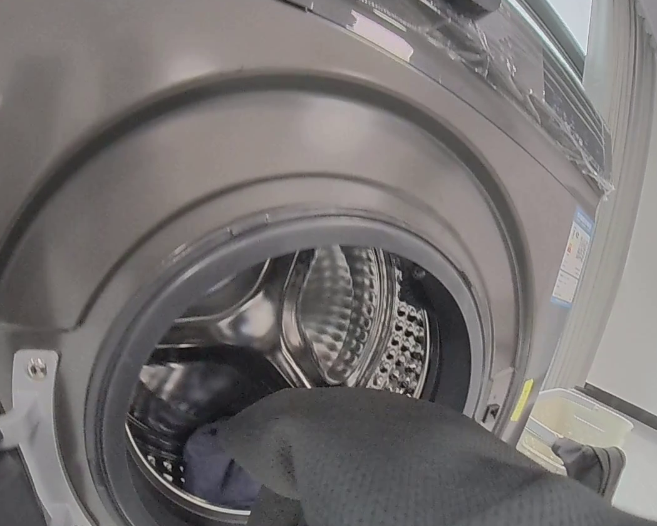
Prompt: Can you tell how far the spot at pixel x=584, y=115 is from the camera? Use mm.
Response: It's about 268 mm away.

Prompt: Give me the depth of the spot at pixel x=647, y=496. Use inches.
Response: Approximately 25.4 in.

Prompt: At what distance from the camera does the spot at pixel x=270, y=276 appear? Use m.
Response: I'd estimate 0.464 m.

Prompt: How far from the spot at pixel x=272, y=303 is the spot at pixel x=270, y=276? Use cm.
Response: It's about 3.9 cm.

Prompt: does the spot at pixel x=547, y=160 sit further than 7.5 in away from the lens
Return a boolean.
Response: true

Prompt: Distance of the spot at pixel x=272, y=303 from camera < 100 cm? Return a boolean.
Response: true

